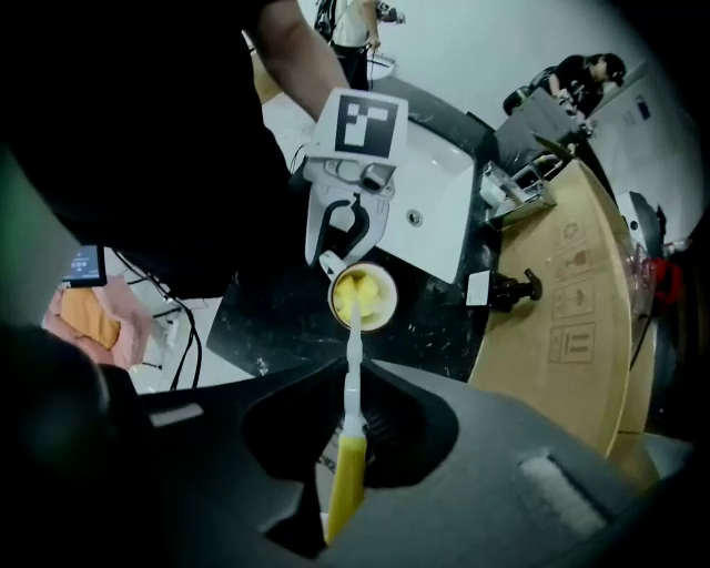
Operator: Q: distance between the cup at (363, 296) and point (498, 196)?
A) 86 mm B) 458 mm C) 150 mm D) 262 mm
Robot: B
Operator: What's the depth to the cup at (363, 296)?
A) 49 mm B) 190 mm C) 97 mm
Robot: B
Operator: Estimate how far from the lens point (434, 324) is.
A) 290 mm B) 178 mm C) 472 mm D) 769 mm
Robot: A
